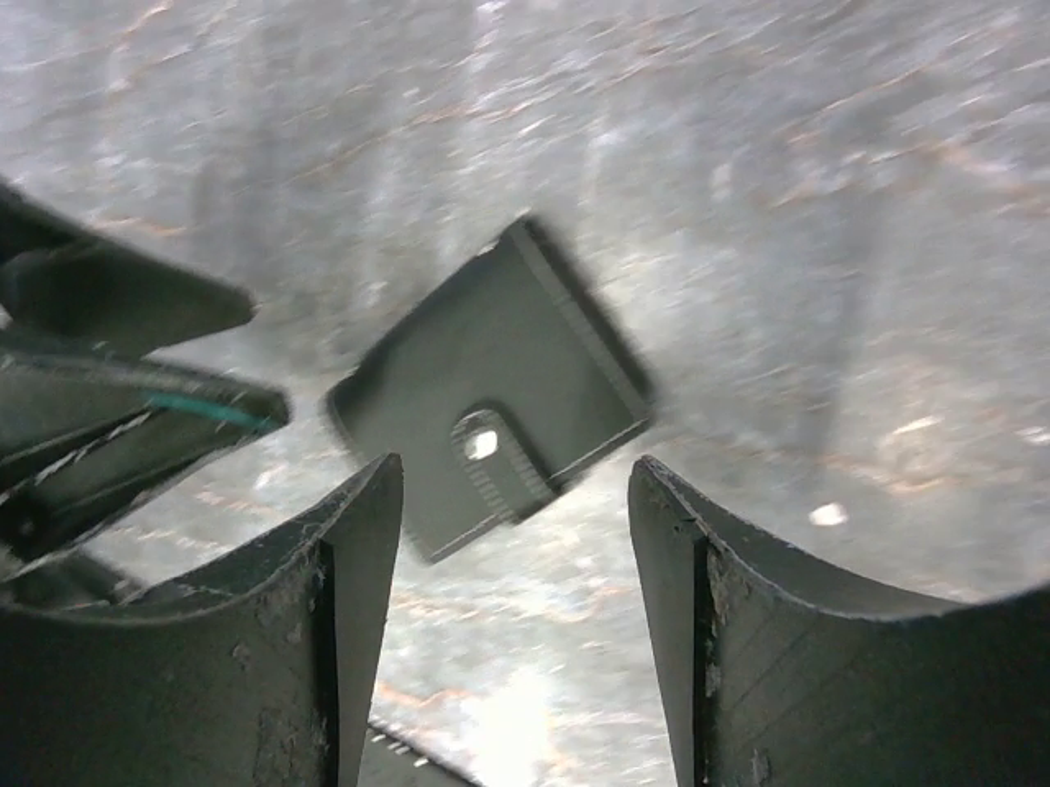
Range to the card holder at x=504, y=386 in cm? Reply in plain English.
From where the picture was taken, the card holder at x=504, y=386 is about 22.1 cm away.
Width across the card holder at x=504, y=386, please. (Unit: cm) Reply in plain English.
The real width of the card holder at x=504, y=386 is roughly 8.9 cm.
